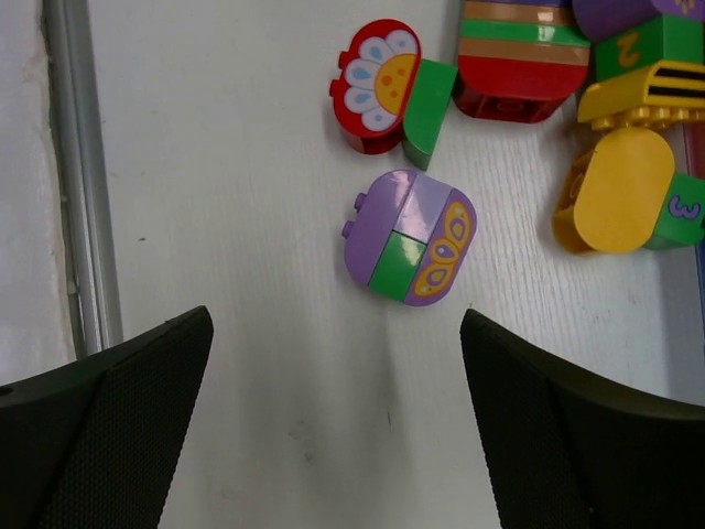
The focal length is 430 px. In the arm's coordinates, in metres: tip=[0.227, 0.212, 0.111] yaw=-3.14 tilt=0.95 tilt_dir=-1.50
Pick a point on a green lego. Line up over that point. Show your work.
Green lego: at (669, 38)
Spot straight below the gripper: (357, 310)
Error right in the picture ≈ 0.140 m
Error up in the picture ≈ 0.122 m
Picture right, in the arm's axes = (cos(yaw), sin(yaw)) = (cos(-3.14), sin(-3.14)) = (-1.000, -0.002)
Picture up, in the arm's axes = (-sin(yaw), cos(yaw)) = (0.002, -1.000)
Move = error right · picture right + error up · picture up = 0.140 · (-1.000, -0.002) + 0.122 · (0.002, -1.000) = (-0.140, -0.122) m
Target = tip + move = (0.227, 0.212) + (-0.140, -0.122) = (0.087, 0.090) m
Length of the move = √((-0.140)² + (-0.122)²) = 0.186 m
Lined up before the move (within 0.02 m)? 0.186 ≥ 0.02, so no
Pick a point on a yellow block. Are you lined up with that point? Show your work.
Yellow block: at (615, 190)
Spot straight below the gripper: (357, 310)
Error right in the picture ≈ 0.128 m
Error up in the picture ≈ 0.060 m
Picture right, in the arm's axes = (cos(yaw), sin(yaw)) = (cos(-3.14), sin(-3.14)) = (-1.000, -0.002)
Picture up, in the arm's axes = (-sin(yaw), cos(yaw)) = (0.002, -1.000)
Move = error right · picture right + error up · picture up = 0.128 · (-1.000, -0.002) + 0.060 · (0.002, -1.000) = (-0.128, -0.060) m
Target = tip + move = (0.227, 0.212) + (-0.128, -0.060) = (0.099, 0.152) m
Length of the move = √((-0.128)² + (-0.060)²) = 0.141 m
Lined up (within 0.02 m)? 0.141 ≥ 0.02, so no
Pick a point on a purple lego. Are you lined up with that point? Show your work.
Purple lego: at (603, 19)
Spot straight below the gripper: (357, 310)
Error right in the picture ≈ 0.118 m
Error up in the picture ≈ 0.138 m
Picture right, in the arm's axes = (cos(yaw), sin(yaw)) = (cos(-3.14), sin(-3.14)) = (-1.000, -0.002)
Picture up, in the arm's axes = (-sin(yaw), cos(yaw)) = (0.002, -1.000)
Move = error right · picture right + error up · picture up = 0.118 · (-1.000, -0.002) + 0.138 · (0.002, -1.000) = (-0.118, -0.138) m
Target = tip + move = (0.227, 0.212) + (-0.118, -0.138) = (0.109, 0.074) m
Length of the move = √((-0.118)² + (-0.138)²) = 0.182 m
Lined up (within 0.02 m)? 0.182 ≥ 0.02, so no
